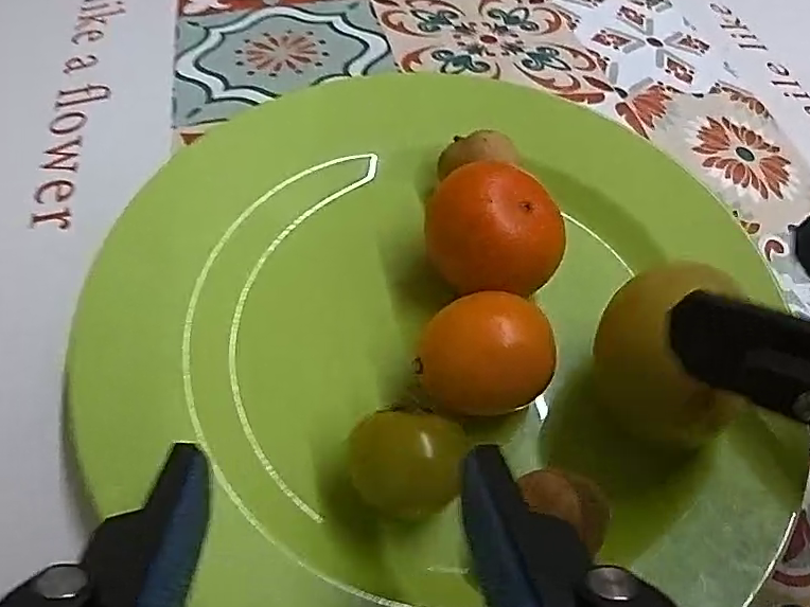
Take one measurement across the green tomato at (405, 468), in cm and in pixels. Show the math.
Actual size: about 2.5 cm
Edges: (400, 517), (411, 411)
Apparent size = sqrt((411 - 400)^2 + (517 - 411)^2) = 107 px
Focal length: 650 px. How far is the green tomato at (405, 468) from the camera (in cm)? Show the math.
Distance from the camera = focal length * actual size / apparent size = 650 * 2.5 / 107 = 15.2 cm
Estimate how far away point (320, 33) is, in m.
0.29
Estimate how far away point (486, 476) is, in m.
0.10
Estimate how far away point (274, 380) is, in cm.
17.9
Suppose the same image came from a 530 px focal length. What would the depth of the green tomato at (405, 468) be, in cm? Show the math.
Distance from the camera = focal length * actual size / apparent size = 530 * 2.5 / 107 = 12.4 cm
